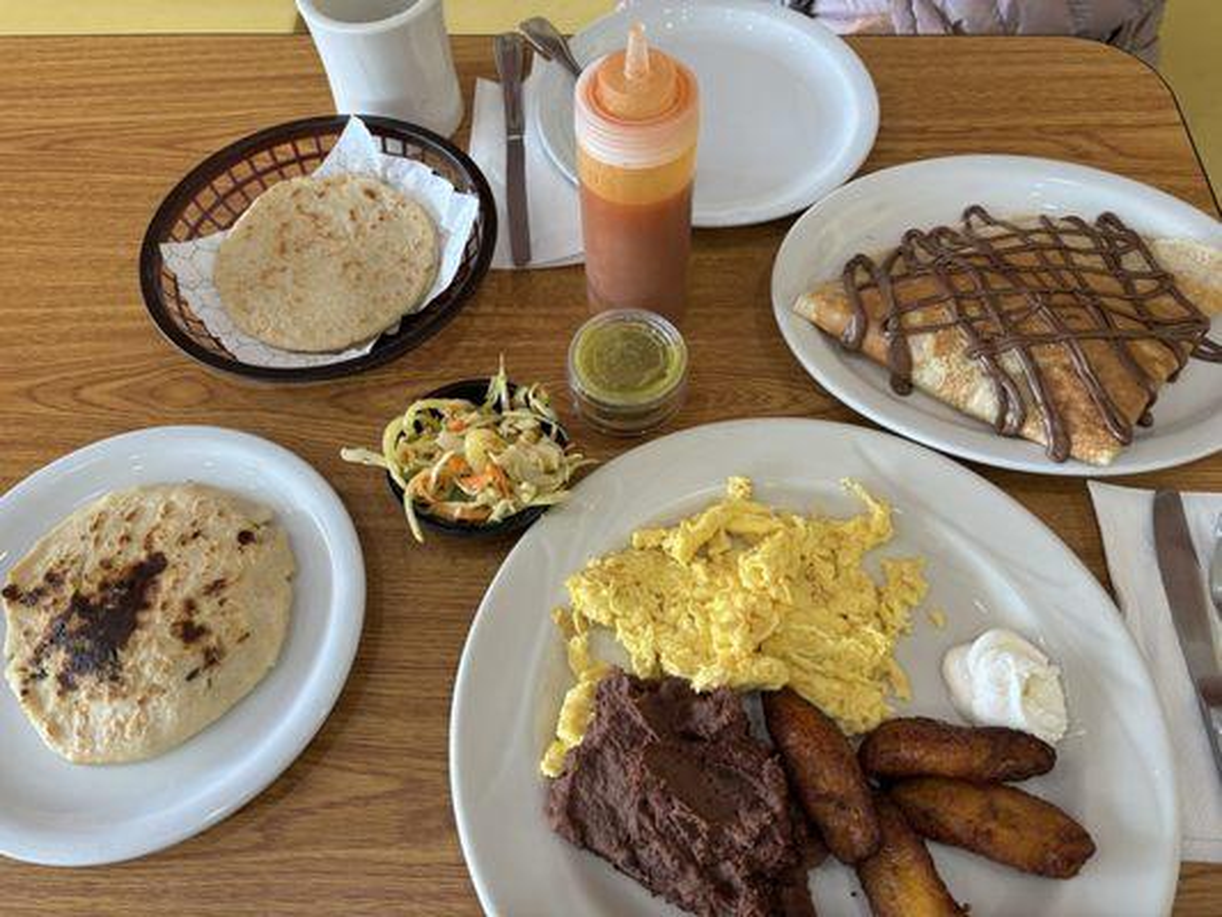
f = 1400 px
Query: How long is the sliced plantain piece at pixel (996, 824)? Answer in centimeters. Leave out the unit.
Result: 9.4
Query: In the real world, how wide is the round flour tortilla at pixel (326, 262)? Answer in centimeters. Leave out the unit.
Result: 12.8
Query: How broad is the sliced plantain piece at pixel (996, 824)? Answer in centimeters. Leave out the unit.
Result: 3.2
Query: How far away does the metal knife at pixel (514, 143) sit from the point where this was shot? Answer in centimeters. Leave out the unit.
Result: 84.1
